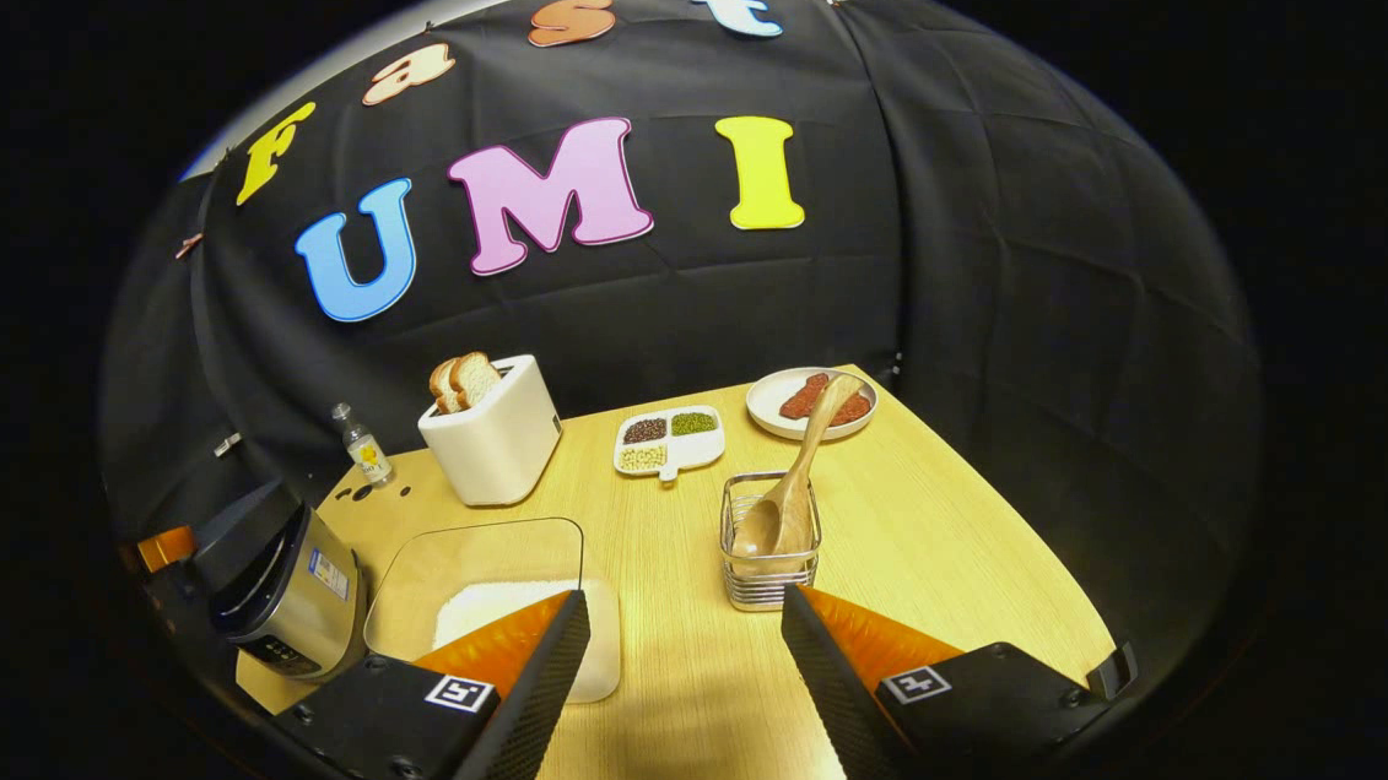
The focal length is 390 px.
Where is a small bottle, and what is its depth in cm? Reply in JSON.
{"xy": [363, 448], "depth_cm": 57.7}
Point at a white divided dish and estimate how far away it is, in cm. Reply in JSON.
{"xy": [685, 451], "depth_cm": 56.8}
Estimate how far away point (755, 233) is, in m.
0.739
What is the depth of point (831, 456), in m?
0.503
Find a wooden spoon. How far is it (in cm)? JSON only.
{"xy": [772, 531], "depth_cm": 31.1}
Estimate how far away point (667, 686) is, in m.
0.258
